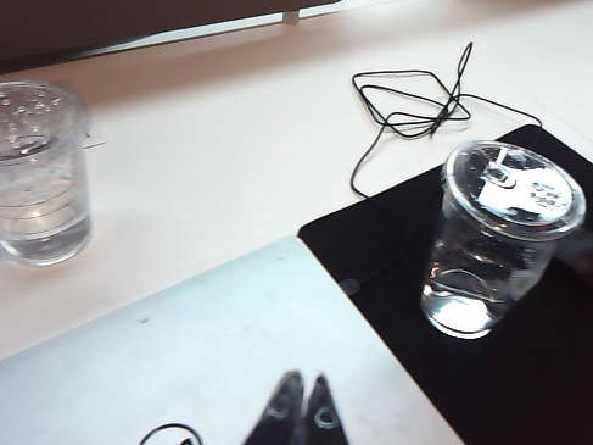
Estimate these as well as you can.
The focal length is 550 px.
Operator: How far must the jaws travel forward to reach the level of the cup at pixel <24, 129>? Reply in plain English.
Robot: Something like 279 millimetres.
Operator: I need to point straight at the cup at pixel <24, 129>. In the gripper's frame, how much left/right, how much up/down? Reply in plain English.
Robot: Go 223 millimetres left and 78 millimetres down.
